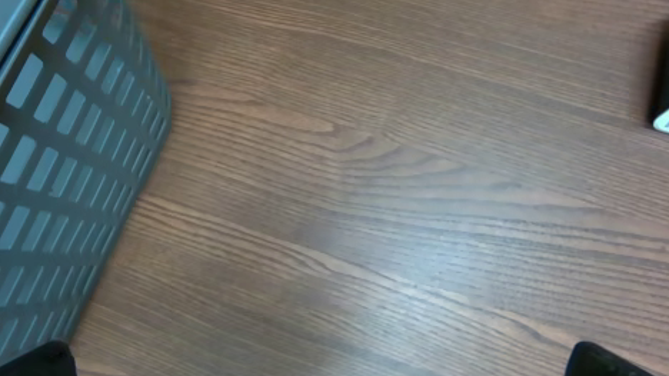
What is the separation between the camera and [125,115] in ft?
1.071

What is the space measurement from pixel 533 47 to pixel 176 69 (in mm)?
361

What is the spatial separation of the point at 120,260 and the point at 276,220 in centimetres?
15.4

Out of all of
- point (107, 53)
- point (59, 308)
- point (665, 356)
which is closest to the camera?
point (107, 53)

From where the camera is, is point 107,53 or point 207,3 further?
point 207,3

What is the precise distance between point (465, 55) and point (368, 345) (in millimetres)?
299

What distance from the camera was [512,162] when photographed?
1.490 ft

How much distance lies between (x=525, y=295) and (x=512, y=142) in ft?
0.476

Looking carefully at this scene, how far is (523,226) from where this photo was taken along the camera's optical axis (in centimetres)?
44.2

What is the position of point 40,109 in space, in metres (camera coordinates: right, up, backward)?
(-0.155, 0.042, -0.238)

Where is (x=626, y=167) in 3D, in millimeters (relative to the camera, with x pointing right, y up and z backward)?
(278, 19, -455)

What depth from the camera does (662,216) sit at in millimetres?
445

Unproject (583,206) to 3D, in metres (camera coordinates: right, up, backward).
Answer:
(0.234, -0.018, -0.446)

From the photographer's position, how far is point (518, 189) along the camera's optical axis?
1.474ft

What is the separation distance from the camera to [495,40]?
1.575 ft

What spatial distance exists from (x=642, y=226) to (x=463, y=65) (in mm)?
226

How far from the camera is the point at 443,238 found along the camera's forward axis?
1.439 feet

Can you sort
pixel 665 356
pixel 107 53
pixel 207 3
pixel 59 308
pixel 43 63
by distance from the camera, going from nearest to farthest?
pixel 43 63
pixel 107 53
pixel 59 308
pixel 665 356
pixel 207 3

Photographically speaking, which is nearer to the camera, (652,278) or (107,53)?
(107,53)

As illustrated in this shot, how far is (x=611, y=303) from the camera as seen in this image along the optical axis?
429 mm

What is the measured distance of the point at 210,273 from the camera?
430 millimetres

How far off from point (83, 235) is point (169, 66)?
208 mm

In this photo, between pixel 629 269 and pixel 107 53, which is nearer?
pixel 107 53
